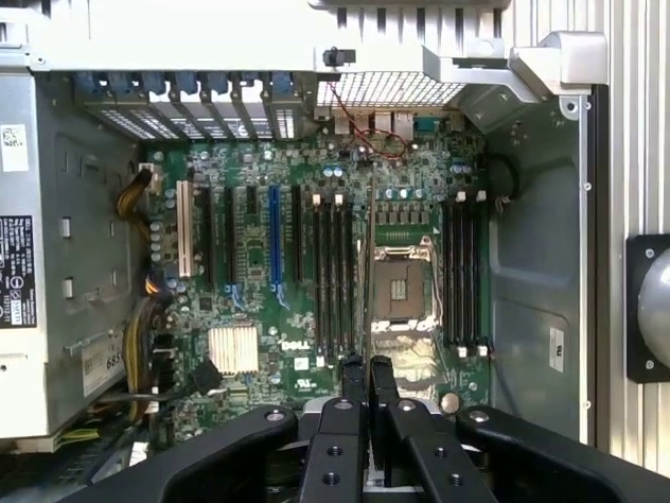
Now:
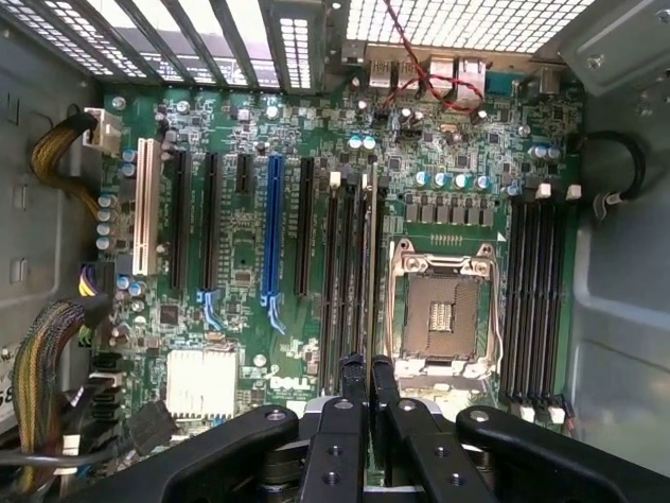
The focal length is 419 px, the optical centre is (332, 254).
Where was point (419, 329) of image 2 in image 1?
[383, 299]
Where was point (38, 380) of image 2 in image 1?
[138, 347]
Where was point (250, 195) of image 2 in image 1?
[257, 214]
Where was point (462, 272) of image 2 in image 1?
[410, 257]
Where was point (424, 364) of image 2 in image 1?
[389, 324]
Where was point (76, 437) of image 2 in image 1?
[156, 388]
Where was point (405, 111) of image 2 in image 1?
[361, 148]
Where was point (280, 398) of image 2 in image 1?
[289, 357]
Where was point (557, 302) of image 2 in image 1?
[477, 273]
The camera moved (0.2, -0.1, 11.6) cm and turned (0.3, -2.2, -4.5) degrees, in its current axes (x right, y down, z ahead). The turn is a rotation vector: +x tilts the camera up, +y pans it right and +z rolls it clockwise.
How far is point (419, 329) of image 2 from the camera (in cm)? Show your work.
Match in image 1: (383, 299)
Lens distortion: small
Corrected for the turn = (383, 299) rotated by (-0.3, 2.2, 4.5) degrees = (396, 306)
Shift in x = 396 - 419 = -23 px
Pixels from centre = 396 - 332 = 64 px
Depth = (focal length × move right - pixels from centre × move ahead) / shift = (419 × 0.2 - 64 × 11.6) / (-23) = (83.8 - 742.4) / (-23) = -658.6 / (-23) = 28.6 cm
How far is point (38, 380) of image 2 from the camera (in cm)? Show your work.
Match in image 1: (138, 347)
Lens distortion: small
Corrected for the turn = (138, 347) rotated by (-0.3, 2.2, 4.5) degrees = (150, 333)
Shift in x = 150 - 38 = 112 px
Pixels from centre = 150 - 332 = -182 px
Depth = (focal length × move right - pixels from centre × move ahead) / shift = (419 × 0.2 - (-182) × 11.6) / 112 = (83.8 - (-2111.2)) / 112 = 2195 / 112 = 19.6 cm
